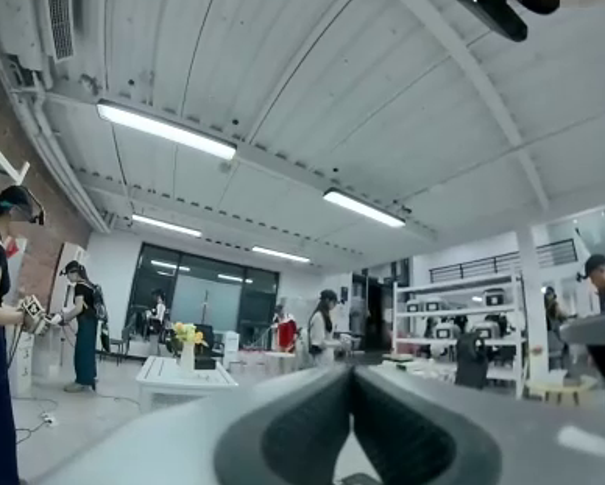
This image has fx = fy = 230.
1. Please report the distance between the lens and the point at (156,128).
5.6 ft
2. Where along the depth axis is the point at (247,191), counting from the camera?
10.8 ft
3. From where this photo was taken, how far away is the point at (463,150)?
6.4 ft
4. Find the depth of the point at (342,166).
8.3 ft
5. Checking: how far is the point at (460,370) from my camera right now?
4.0 ft
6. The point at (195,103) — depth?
6.3 ft
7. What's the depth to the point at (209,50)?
4.7 ft
